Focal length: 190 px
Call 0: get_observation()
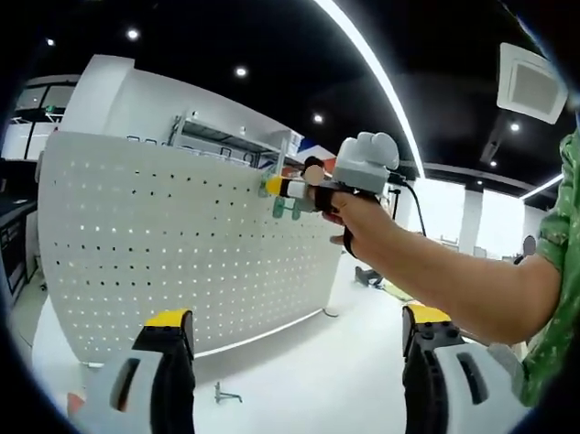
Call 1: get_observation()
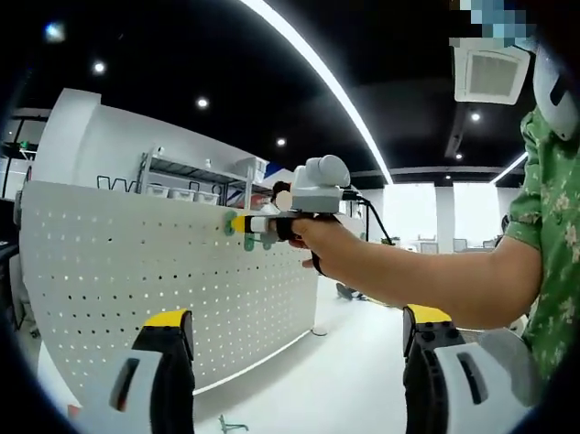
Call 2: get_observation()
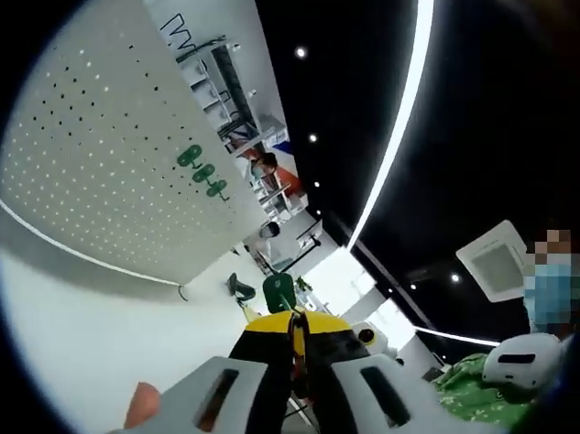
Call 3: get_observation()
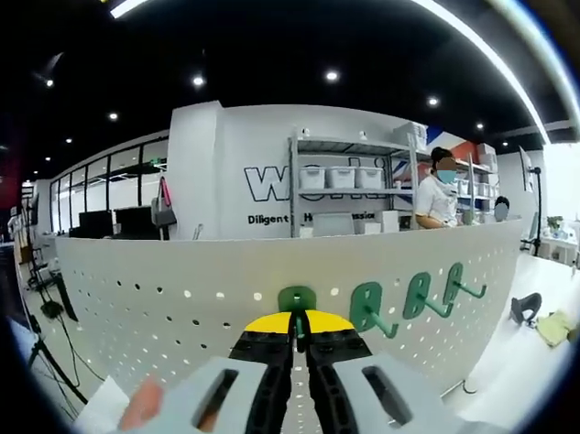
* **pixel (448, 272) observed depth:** 12.9 centimeters
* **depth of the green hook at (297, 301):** 11.8 centimeters
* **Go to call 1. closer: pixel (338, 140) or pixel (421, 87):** pixel (421, 87)
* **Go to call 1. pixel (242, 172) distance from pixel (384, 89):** 253.9 centimeters
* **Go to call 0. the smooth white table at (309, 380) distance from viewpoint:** 27.8 centimeters
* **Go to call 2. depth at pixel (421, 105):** 148.1 centimeters
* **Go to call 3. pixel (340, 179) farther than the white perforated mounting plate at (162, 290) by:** 187.8 centimeters
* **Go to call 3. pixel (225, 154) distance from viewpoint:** 244.4 centimeters
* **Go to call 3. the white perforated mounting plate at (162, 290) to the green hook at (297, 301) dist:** 10.1 centimeters
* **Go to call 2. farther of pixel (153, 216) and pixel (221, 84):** pixel (221, 84)
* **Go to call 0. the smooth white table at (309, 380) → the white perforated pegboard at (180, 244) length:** 34.2 centimeters
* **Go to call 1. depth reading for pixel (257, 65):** 176.2 centimeters
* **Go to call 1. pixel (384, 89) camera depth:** 199.3 centimeters
